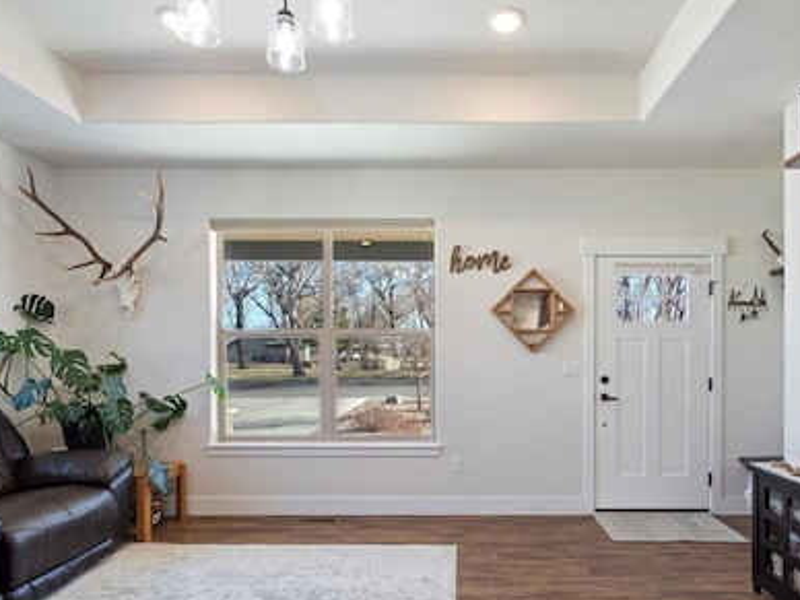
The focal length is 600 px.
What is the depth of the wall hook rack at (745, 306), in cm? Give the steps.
Edges: (727, 303), (768, 303)
Physical size ≈ 31.5 cm
Apparent size = 768 - 727 = 41 px
Distance from the camera = focal length * physical size / apparent size = 600 * 31.5 / 41 = 461.0 cm
